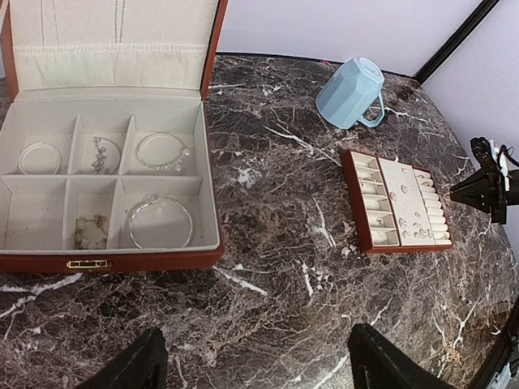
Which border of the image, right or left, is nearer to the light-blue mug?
Right.

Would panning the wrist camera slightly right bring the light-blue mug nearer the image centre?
Yes.

